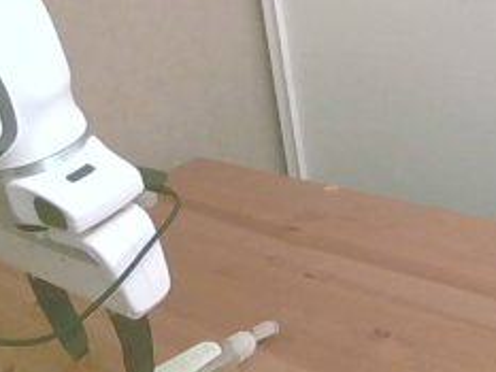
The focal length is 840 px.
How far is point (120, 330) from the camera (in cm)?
65.1
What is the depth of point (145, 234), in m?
0.609
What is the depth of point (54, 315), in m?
0.722
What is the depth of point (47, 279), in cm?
70.5
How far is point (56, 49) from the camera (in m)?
0.607
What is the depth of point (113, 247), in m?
0.590
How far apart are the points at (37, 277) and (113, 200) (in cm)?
17.2
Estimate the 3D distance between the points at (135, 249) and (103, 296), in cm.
5.8
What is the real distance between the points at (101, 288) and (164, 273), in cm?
5.0
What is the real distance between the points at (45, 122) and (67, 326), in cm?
22.2
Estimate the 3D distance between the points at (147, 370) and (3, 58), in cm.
28.7
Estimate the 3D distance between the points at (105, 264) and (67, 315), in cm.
16.4
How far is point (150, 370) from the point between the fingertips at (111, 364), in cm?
5.0
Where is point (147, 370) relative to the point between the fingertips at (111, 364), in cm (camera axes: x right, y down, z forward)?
3.8, -0.6, -3.2
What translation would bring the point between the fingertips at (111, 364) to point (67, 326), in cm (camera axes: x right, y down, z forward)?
-4.1, -3.0, 0.9
